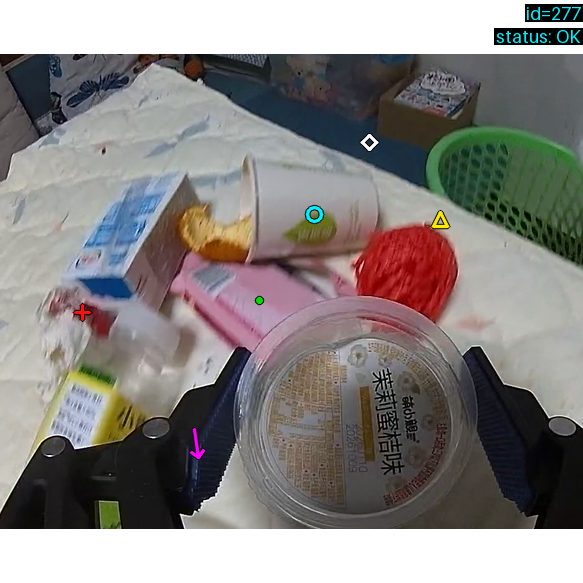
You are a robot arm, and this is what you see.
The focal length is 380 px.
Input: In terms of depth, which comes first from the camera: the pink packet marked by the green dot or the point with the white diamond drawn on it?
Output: The pink packet marked by the green dot.
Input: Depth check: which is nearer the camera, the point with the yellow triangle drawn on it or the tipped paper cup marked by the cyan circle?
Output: The tipped paper cup marked by the cyan circle.
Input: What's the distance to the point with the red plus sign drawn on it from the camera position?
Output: ~0.197 m.
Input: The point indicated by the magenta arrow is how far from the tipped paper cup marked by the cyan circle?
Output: ~0.170 m.
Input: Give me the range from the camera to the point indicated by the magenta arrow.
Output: ~0.076 m.
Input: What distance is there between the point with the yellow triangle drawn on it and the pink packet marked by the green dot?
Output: ~0.159 m.
